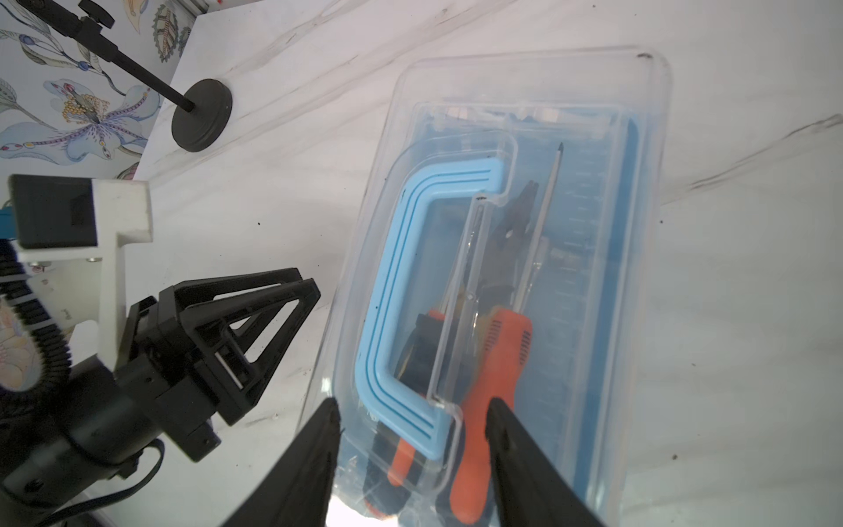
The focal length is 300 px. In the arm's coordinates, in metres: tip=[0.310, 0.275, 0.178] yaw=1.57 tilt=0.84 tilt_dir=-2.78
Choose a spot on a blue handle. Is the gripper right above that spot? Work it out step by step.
Blue handle: pixel (419, 421)
Spot straight below the gripper: (480, 375)
Offset right in the image: about -0.009 m
Offset up in the image: about -0.009 m
Image right, in the arm's axes = (cos(yaw), sin(yaw)) = (cos(1.57), sin(1.57)) = (0.001, 1.000)
Image up, in the arm's axes = (-sin(yaw), cos(yaw)) = (-1.000, 0.001)
Move = offset right * image right + offset up * image up = -0.009 * (0.001, 1.000) + (-0.009) * (-1.000, 0.001) = (0.009, -0.009) m
Target = tip + move = (0.310, 0.275) + (0.009, -0.009) = (0.319, 0.266) m
Length of the move = sqrt(0.009^2 + (-0.009)^2) = 0.013 m
Lined up (within 0.02 m)? 0.013 < 0.02, so yes
